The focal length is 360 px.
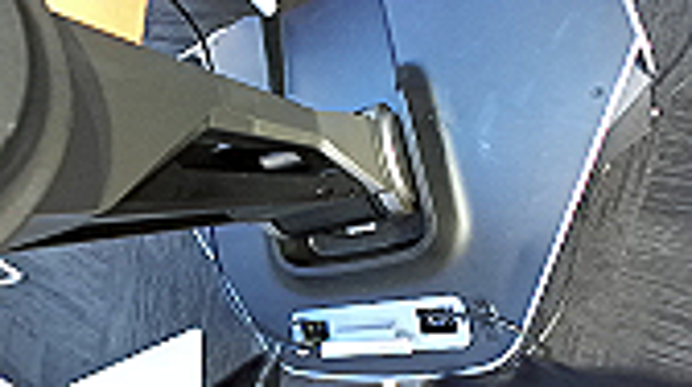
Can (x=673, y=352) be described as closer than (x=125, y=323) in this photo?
Yes

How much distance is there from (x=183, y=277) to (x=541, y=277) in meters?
0.911

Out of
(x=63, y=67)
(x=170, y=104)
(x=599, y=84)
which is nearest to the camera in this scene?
(x=63, y=67)

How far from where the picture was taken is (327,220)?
1.398 feet

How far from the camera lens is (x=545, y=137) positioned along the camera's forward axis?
0.376 meters

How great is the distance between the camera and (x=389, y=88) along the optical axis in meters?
0.490

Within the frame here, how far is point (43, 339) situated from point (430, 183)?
1.605 metres

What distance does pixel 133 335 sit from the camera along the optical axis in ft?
3.623

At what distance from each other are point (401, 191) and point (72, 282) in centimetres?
133.0

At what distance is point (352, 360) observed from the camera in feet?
1.463

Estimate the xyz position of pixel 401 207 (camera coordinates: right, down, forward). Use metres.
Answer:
(0.073, 0.012, 0.401)

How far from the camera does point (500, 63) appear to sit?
0.404 metres

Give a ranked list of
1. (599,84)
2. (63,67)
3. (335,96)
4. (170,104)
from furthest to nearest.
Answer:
(335,96)
(599,84)
(170,104)
(63,67)

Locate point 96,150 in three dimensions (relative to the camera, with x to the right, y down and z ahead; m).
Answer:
(-0.091, -0.018, 0.137)

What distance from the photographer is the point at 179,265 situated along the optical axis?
39.64 inches

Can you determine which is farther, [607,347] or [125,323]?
[125,323]

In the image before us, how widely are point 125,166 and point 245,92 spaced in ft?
0.328

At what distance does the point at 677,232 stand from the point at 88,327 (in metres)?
1.552

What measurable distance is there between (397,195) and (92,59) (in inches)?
11.75

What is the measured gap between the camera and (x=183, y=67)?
0.185 m

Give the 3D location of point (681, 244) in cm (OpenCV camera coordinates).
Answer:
(51.3, 7.2, 52.9)

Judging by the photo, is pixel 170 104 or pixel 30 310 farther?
pixel 30 310

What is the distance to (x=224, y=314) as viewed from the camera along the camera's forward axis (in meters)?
0.941
